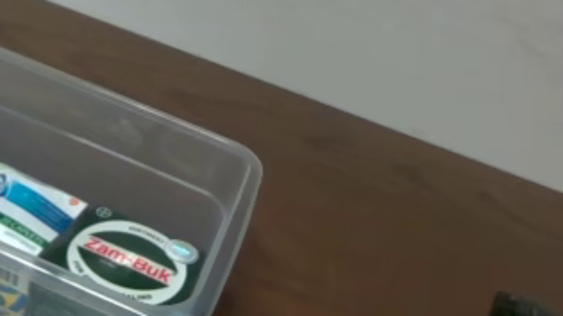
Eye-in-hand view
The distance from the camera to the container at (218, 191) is 32 centimetres.
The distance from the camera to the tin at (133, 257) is 28 centimetres.
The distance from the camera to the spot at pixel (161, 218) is 34 centimetres.
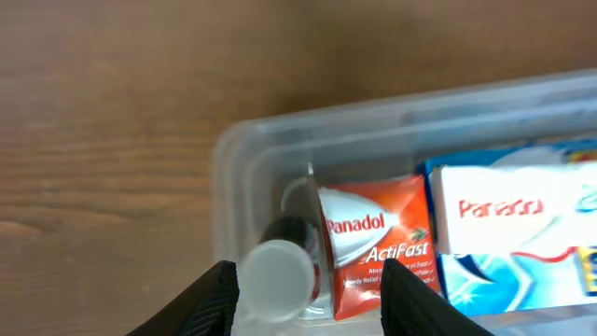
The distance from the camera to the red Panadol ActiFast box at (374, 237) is 18 centimetres.
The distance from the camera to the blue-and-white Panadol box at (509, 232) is 17 centimetres.
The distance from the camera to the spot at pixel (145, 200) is 24 centimetres.
